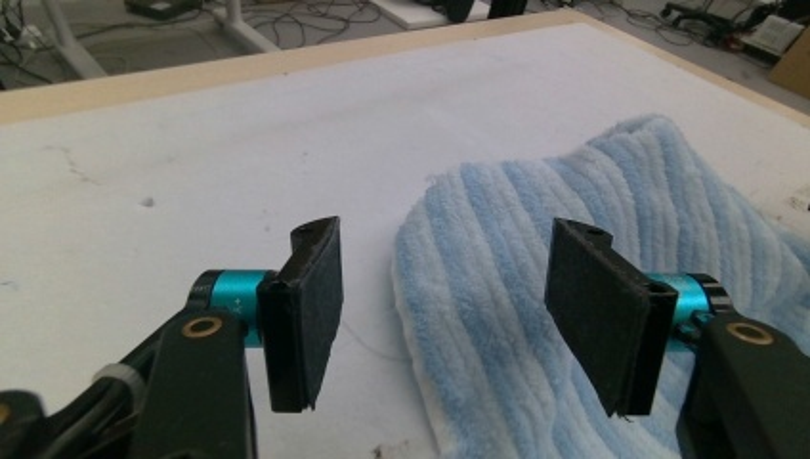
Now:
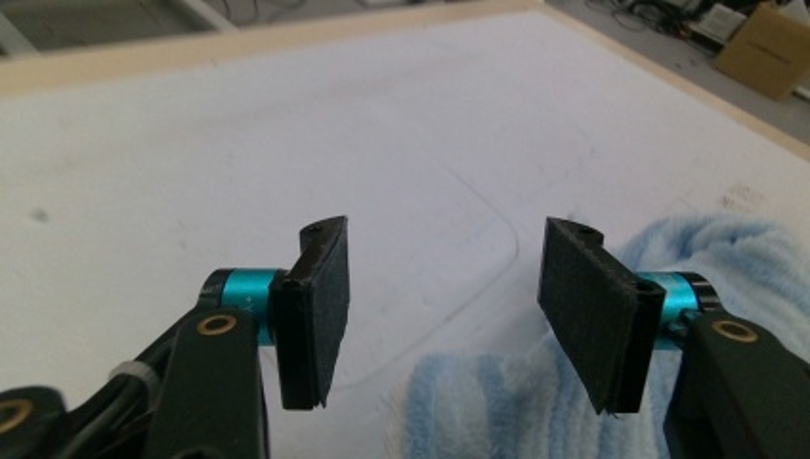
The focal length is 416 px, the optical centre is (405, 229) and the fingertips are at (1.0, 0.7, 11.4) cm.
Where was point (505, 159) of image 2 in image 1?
[556, 158]
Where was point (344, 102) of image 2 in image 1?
[402, 107]
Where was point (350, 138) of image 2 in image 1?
[409, 138]
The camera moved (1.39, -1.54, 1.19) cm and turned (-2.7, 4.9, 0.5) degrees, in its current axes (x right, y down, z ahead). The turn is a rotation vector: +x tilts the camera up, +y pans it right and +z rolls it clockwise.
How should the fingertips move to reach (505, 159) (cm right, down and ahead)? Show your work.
Same point in image 1: (556, 158)
Lens distortion: small
Corrected for the turn = (556, 158) rotated by (2.7, -4.9, -0.5) degrees = (517, 139)
Shift in y = 139 - 159 = -20 px
Pixels from centre = 139 - 229 = -90 px
Depth = (focal length * move down - pixels from centre * move ahead) / shift = (416 * (-1.54) - (-90) * 1.19) / (-20) = (-640.64 - (-107.1)) / (-20) = -533.54 / (-20) = 26.7 cm
Right of the camera = (x - centre x) * depth / focal length = (505 - 405) * 26.7 / 416 = 6.4 cm
Down from the camera = (y - centre y) * depth / focal length = (159 - 229) * 26.7 / 416 = -4.5 cm
From the fingertips = (right, down, depth) - fingertips = (6.4, -4.5, 26.7) - (1.0, 0.7, 11.4) = (5.4, -5.2, 15.3) cm
If I closed now, would that point be between the fingertips? no
